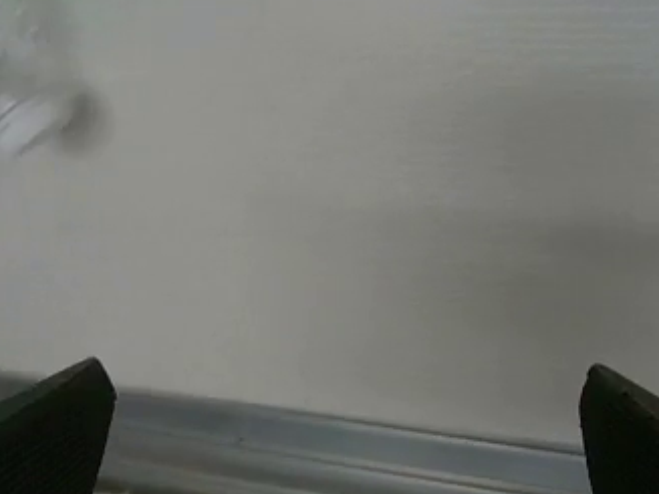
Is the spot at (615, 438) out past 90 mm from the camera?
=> yep
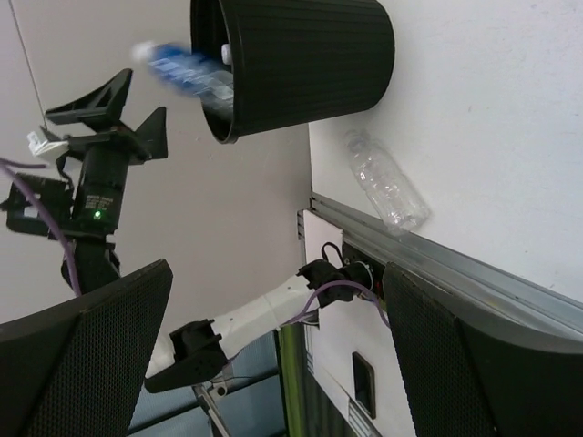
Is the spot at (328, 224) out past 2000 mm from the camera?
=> nope
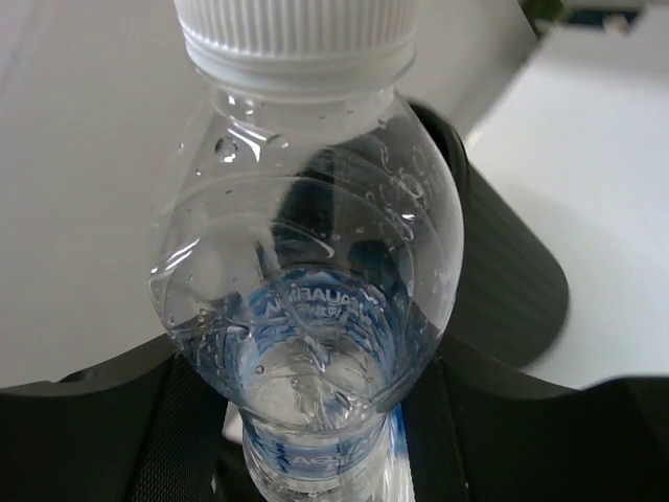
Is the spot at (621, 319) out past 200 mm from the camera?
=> yep
